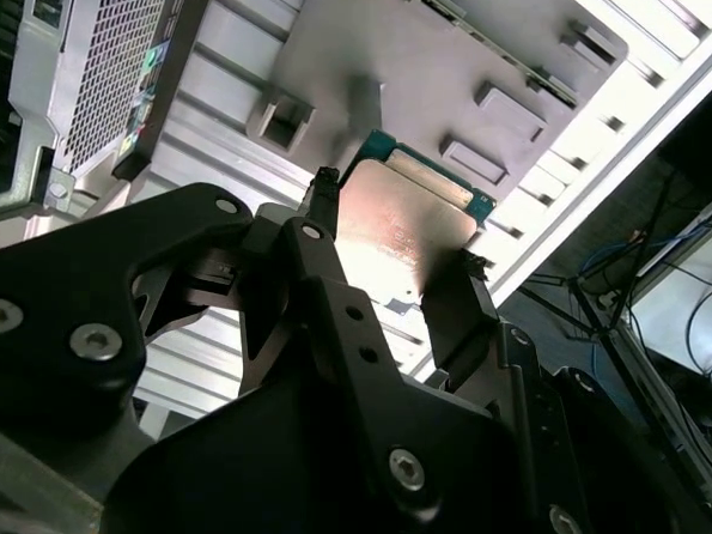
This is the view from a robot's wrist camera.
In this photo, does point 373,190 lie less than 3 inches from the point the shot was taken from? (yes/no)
No
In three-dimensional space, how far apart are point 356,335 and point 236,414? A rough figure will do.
1 inch
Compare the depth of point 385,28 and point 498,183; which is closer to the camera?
Point 385,28
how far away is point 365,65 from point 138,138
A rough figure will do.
7 inches
